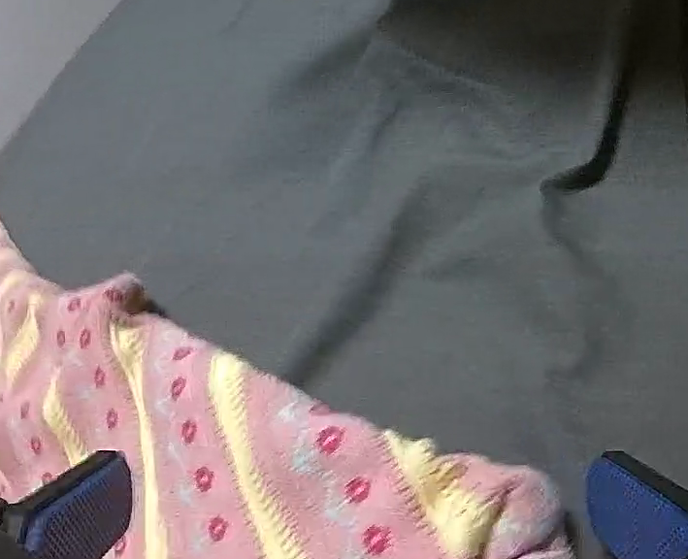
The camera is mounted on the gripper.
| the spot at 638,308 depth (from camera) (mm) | 227 |
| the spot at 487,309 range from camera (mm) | 263 |
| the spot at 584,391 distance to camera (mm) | 221 |
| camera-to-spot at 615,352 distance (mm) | 222 |
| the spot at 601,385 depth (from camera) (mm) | 219 |
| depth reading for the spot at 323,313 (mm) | 300 |
